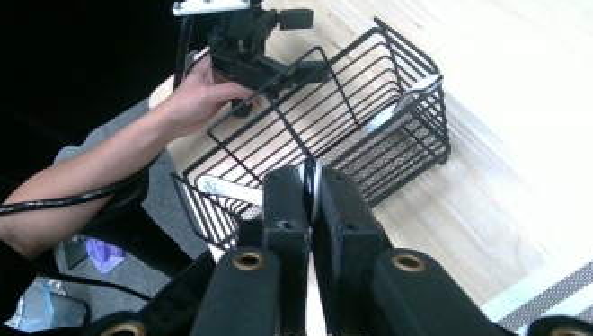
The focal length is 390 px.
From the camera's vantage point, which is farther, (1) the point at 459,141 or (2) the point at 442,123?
(1) the point at 459,141

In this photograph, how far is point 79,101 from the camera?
1.295 metres

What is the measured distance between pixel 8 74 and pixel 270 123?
108.4 centimetres

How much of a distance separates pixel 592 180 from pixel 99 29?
1.214 meters

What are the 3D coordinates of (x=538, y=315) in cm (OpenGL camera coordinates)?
(18.0, -11.1, -30.6)

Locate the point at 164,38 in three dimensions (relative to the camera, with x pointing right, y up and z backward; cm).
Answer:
(-42.8, 41.8, -123.0)

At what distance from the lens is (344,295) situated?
78 millimetres

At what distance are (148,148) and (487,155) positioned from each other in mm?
358

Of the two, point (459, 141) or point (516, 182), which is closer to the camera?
point (516, 182)

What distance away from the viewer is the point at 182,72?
44.7 cm

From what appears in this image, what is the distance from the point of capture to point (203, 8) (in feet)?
1.166

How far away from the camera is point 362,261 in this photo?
76 mm

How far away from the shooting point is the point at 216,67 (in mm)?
414

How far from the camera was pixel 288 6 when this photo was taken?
56.3cm

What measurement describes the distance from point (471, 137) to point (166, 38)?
1.104m

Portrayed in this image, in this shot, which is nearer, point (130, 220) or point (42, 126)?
point (130, 220)

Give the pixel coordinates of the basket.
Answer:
(351,106)

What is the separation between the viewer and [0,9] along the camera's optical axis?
0.967 meters

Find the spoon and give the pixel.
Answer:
[315, 194]
